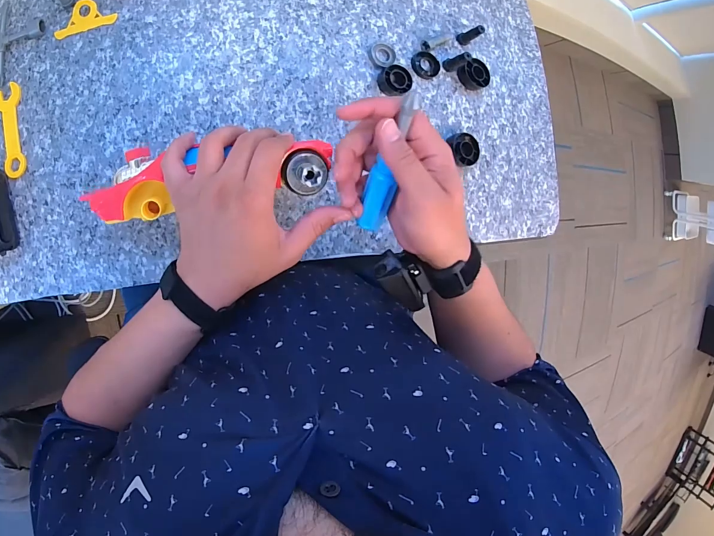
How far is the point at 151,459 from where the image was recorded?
186 millimetres

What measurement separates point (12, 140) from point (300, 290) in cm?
41.3

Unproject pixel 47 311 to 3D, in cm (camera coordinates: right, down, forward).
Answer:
(-100.5, 14.2, 89.0)

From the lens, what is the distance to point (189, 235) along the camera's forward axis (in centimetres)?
27.9

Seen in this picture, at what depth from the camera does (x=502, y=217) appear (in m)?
0.543

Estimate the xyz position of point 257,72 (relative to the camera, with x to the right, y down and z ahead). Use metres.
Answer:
(-0.110, -0.239, 0.389)

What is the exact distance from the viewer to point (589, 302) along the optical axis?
1630 millimetres

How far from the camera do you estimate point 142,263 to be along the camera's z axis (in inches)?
15.08

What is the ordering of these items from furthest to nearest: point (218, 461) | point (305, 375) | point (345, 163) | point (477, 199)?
point (477, 199) > point (345, 163) > point (305, 375) > point (218, 461)

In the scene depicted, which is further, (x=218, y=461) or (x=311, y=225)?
(x=311, y=225)

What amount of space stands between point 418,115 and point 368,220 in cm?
10.5

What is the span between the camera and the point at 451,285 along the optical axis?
321mm

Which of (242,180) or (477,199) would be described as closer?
(242,180)

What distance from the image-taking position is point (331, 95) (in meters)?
0.424

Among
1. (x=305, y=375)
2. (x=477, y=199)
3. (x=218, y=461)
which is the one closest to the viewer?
(x=218, y=461)

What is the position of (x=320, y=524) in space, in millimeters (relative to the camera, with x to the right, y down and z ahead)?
(-13, 141, 167)

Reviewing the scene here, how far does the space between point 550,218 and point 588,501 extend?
49.7cm

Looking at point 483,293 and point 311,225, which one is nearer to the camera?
point 311,225

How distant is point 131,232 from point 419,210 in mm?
325

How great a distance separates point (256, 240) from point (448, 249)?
0.507 feet

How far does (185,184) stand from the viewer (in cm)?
27.4

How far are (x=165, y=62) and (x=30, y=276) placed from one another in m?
0.322

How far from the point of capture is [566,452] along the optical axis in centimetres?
22.0
